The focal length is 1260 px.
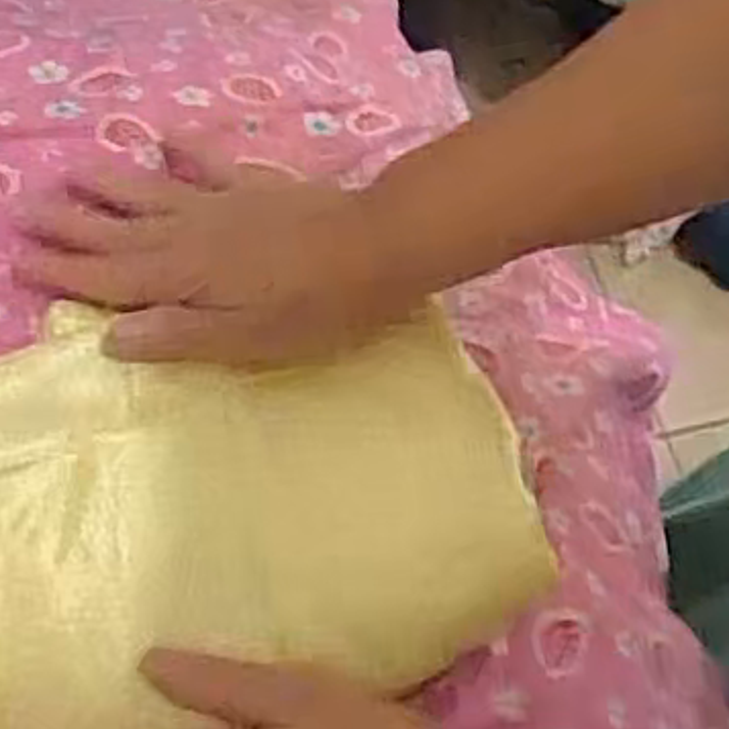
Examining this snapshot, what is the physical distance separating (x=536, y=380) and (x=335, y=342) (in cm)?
11.9

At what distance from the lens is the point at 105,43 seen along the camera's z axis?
64.4 cm

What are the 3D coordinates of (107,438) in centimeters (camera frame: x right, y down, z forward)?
(-9.3, 2.7, 45.3)

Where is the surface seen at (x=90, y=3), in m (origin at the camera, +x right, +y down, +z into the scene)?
(-0.154, -0.203, 0.680)

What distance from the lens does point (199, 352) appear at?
0.465 metres

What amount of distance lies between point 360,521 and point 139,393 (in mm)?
92

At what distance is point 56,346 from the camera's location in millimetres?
465

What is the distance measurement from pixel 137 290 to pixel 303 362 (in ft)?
0.234

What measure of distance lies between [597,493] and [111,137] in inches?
10.23

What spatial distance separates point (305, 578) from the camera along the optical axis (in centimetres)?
44.2

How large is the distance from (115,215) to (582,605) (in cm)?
23.7

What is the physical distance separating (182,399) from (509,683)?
15.3cm

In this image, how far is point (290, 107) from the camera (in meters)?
0.572

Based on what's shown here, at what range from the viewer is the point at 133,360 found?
1.530 feet

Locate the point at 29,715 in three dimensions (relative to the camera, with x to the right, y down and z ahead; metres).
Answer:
(-0.110, 0.114, 0.420)

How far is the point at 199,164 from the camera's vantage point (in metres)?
0.536

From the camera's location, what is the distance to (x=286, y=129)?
56.3 centimetres

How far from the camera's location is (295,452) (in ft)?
1.498

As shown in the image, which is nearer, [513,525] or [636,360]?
[513,525]

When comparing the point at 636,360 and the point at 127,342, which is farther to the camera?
the point at 636,360
